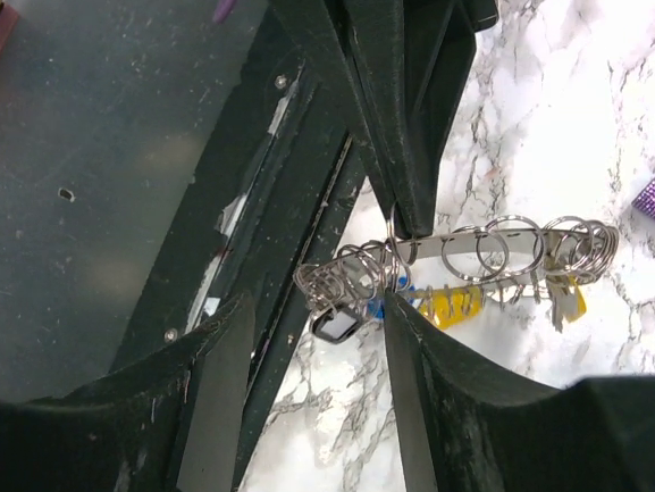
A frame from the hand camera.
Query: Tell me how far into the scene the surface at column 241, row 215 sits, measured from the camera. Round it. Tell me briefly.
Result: About 0.38 meters.
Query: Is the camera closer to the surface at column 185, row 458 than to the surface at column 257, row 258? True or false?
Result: True
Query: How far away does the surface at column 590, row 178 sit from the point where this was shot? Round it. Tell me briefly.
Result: Roughly 0.30 meters from the viewpoint.
